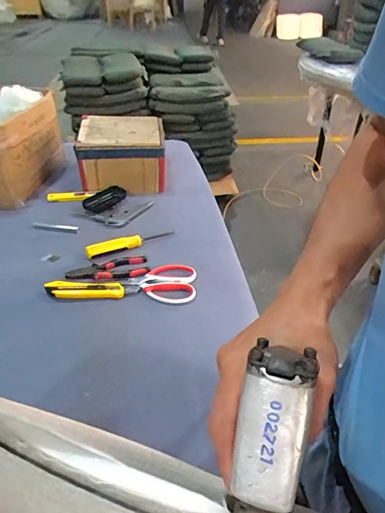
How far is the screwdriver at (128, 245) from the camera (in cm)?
82.5
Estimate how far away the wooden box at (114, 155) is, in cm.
103.6
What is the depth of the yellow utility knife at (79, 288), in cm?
70.8
